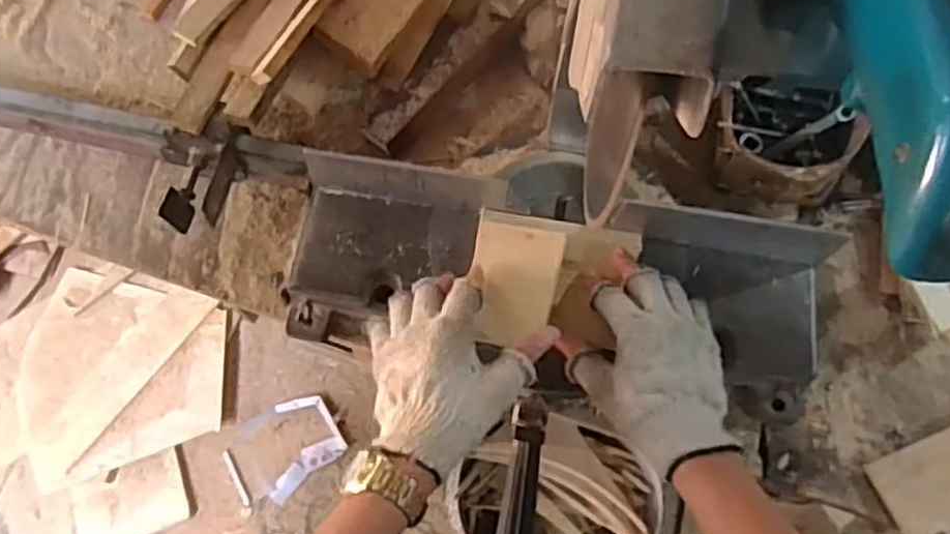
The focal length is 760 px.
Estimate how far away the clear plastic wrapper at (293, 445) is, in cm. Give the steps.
Opposite edges: (231, 479), (336, 422)
Actual size ≈ 22.1 cm
Apparent size = sqrt((336 - 231)^2 + (479 - 422)^2) = 119 px
Distance = focal length * actual size / apparent size = 760 * 22.1 / 119 = 141.1 cm
